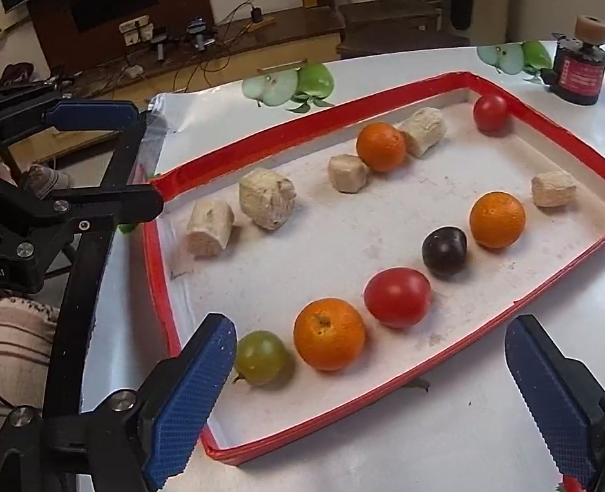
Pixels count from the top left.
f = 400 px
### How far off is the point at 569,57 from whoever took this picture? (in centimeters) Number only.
28.8

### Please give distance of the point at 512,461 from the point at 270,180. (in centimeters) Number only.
21.0

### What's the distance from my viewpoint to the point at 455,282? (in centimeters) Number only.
21.5

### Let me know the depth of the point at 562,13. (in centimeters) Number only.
130.9

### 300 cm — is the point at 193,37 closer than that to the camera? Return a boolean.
true

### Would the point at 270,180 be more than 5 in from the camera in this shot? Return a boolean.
true

